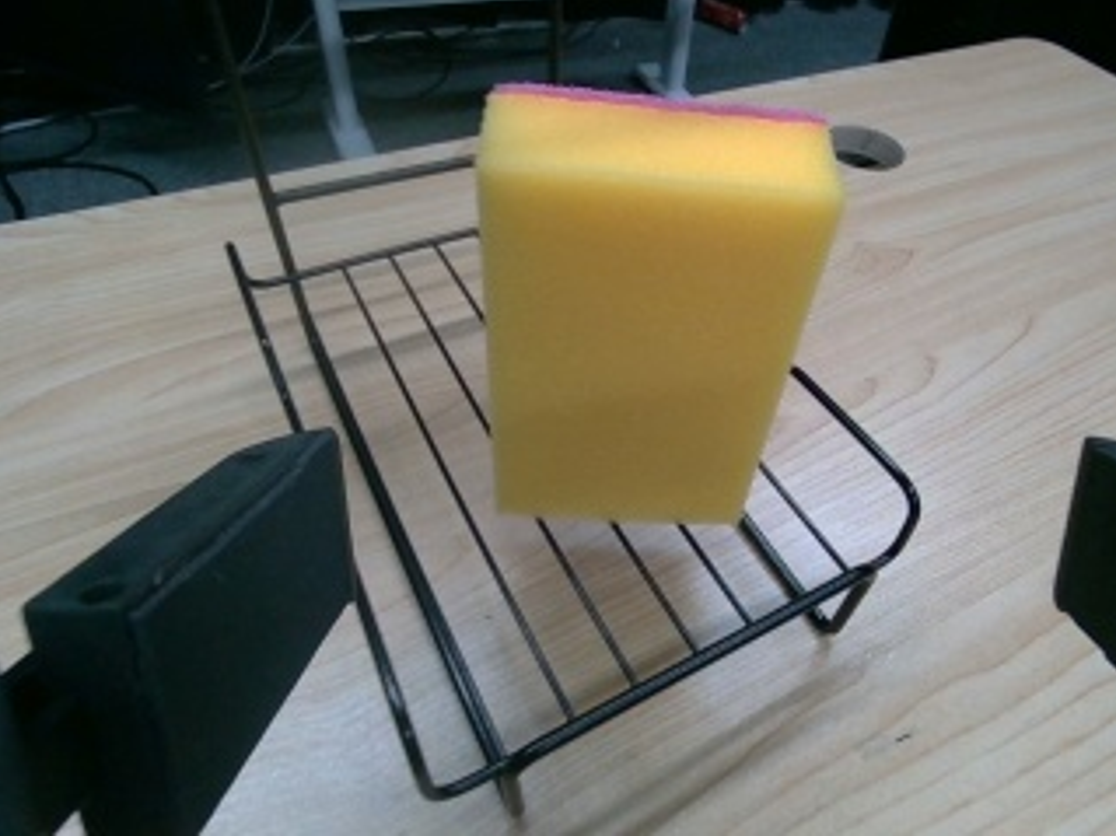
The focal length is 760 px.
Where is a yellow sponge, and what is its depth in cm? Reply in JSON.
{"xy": [659, 204], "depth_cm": 14.1}
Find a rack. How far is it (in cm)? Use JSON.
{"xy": [578, 613], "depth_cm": 23.7}
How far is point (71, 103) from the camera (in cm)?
154.9
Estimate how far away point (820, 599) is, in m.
0.193
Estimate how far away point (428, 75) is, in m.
1.765
